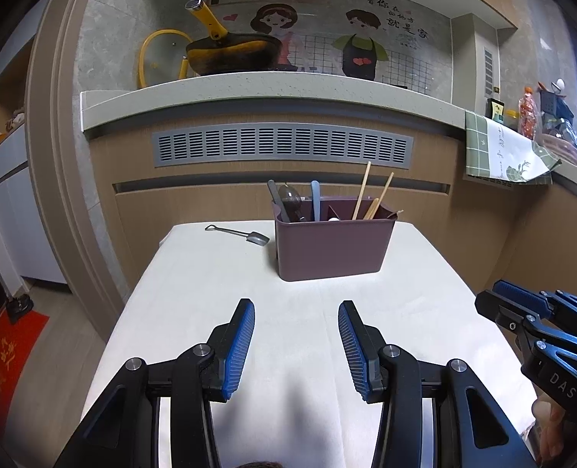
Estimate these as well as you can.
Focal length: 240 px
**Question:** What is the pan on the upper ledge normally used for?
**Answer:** Cooking or frying food.

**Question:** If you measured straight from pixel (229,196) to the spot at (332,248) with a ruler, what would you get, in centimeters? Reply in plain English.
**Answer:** Best guess: 28 cm.

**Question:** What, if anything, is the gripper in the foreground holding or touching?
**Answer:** The gripper in the foreground is not holding or touching anything.

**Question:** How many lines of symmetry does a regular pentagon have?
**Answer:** A regular pentagon has five lines of symmetry.

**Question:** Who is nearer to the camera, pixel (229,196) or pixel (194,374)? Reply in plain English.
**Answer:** Pretty sure it's pixel (194,374).

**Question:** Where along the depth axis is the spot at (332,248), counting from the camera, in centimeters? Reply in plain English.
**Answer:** About 34 cm from the camera.

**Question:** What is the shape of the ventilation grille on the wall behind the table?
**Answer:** The ventilation grille is a long, horizontal rectangle.

